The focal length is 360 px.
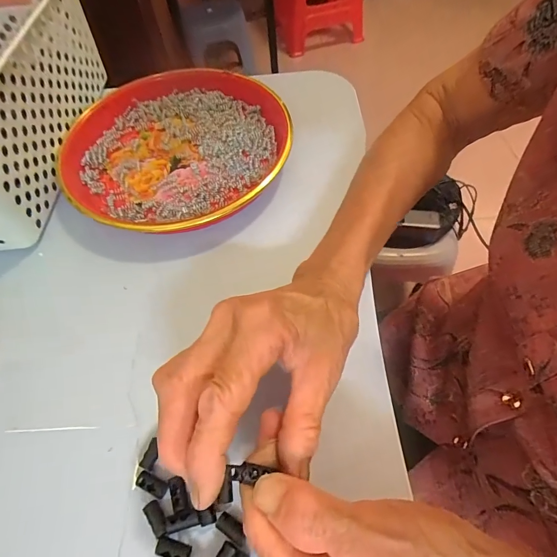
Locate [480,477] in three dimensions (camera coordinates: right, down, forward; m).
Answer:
(0.171, 0.168, 0.300)

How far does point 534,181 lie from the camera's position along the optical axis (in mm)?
233

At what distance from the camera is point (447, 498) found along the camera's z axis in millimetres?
312

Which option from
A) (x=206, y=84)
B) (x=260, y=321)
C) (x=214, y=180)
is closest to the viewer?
(x=260, y=321)

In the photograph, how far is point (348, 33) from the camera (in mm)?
1972

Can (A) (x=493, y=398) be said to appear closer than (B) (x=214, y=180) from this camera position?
Yes

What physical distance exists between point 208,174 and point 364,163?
0.148m

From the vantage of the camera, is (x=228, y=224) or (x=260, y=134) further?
(x=260, y=134)

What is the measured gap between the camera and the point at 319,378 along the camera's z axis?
0.595ft

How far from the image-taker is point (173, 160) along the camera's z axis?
0.360 meters

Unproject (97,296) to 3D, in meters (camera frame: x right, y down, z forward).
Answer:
(-0.150, 0.015, 0.294)

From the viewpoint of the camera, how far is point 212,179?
1.115ft

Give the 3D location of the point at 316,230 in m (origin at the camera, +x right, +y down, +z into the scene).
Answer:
(0.033, -0.043, 0.315)

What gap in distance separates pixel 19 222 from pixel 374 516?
0.330 metres

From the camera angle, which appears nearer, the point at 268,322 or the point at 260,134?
the point at 268,322

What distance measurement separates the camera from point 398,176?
277 millimetres

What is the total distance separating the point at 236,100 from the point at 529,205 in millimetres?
304

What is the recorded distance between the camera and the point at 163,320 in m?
0.280

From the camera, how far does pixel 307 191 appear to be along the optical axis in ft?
1.096

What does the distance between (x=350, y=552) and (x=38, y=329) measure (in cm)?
27.1

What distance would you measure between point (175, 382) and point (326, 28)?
222.4 cm

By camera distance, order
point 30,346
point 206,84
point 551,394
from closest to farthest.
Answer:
1. point 551,394
2. point 30,346
3. point 206,84

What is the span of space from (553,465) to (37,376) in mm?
372
